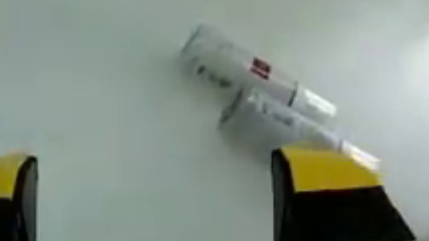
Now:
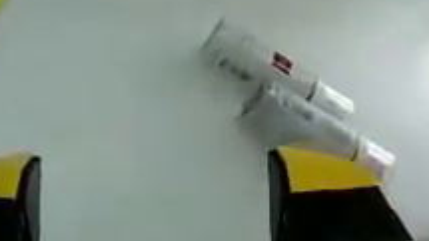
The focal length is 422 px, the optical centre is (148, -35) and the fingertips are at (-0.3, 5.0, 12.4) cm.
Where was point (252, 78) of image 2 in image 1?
[231, 85]
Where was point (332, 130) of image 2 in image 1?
[313, 135]
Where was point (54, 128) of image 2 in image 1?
[36, 135]
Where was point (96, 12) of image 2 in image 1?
[73, 21]
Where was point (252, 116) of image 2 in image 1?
[232, 123]
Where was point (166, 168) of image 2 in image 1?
[147, 176]
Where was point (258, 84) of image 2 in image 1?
[237, 90]
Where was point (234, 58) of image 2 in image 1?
[212, 65]
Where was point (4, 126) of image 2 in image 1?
out of view
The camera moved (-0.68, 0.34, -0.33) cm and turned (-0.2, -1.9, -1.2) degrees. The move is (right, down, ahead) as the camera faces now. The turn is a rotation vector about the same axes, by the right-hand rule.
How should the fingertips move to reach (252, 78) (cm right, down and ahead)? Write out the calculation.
Same point in image 1: (231, 85)
Lens distortion: small
With the camera's turn undone = (231, 85) rotated by (0.2, 1.9, 1.2) degrees = (243, 86)
Parallax in x = 243 - 252 = -9 px, too small to triangulate
Depth by eye ≈ 27.3 cm
Right of the camera ≈ 7.0 cm
Down from the camera ≈ 7.7 cm
From the fingertips = (right, down, depth) - fingertips = (7.0, 7.7, 27.3) - (-0.3, 5.0, 12.4) = (7.3, 2.7, 14.9) cm
If I closed now, would that point be between the fingertips? no
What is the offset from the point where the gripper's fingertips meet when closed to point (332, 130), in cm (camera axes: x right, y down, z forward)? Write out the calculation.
Same point in image 1: (313, 135)
Lens distortion: too large to triangulate
Depth by eye ≈ 24.3 cm
Right of the camera ≈ 12.0 cm
Down from the camera ≈ 10.8 cm
From the fingertips = (right, down, depth) - fingertips = (12.0, 10.8, 24.3) - (-0.3, 5.0, 12.4) = (12.3, 5.8, 11.9) cm
If I closed now, would that point be between the fingertips? no
